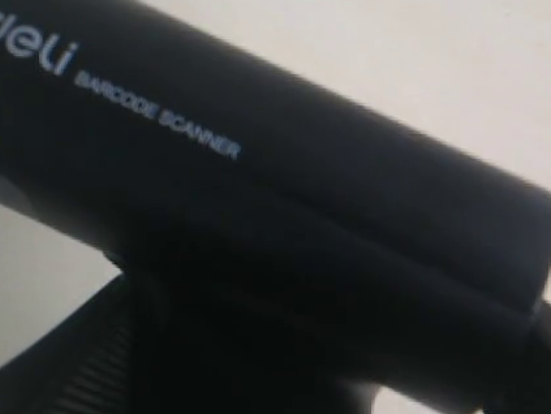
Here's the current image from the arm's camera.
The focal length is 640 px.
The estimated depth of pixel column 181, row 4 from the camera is 0.287 m.
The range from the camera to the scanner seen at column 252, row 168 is 0.090 m.
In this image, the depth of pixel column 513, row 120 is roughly 0.283 m.
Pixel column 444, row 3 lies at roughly 0.301 m from the camera.
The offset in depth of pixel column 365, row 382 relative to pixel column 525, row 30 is -0.218 m.
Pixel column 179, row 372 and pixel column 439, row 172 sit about 0.052 m from each other.
